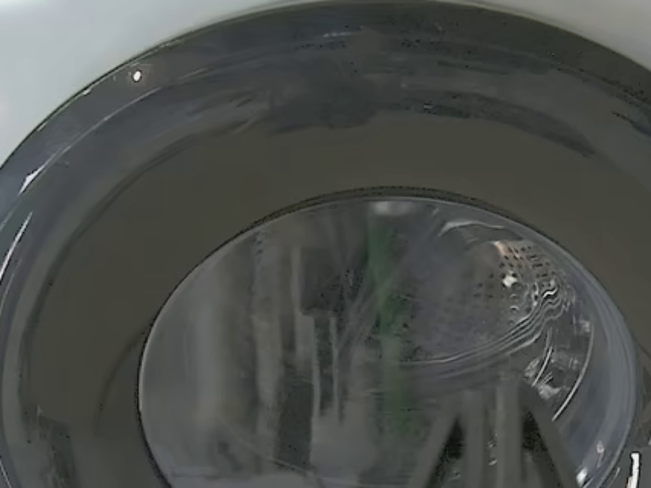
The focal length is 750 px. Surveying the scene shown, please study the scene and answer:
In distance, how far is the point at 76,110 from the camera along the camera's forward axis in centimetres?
37.7

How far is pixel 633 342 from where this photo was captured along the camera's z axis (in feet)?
1.391

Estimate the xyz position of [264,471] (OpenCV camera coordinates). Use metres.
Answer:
(-0.043, 0.159, 0.529)

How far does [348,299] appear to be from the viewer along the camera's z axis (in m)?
0.481

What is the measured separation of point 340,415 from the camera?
52.2 cm

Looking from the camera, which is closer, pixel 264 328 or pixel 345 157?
pixel 345 157

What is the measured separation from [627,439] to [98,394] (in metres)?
0.328

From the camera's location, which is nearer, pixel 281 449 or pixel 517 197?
pixel 517 197

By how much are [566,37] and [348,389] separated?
273 mm

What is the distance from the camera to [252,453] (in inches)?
20.59

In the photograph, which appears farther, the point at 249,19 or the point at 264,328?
the point at 264,328

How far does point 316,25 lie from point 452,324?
213 millimetres

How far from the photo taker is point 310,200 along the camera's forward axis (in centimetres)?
39.9

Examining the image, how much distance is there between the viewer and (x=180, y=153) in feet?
1.268

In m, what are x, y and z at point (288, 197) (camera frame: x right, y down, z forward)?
(-0.017, -0.023, 0.398)

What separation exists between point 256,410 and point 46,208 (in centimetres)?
19.2

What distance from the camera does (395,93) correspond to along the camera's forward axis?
14.45 inches

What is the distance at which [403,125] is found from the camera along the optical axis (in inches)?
14.72

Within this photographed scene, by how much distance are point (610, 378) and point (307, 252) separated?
0.207 metres

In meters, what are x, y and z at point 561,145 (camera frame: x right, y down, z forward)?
(0.117, -0.050, 0.368)

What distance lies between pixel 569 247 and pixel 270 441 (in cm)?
25.2
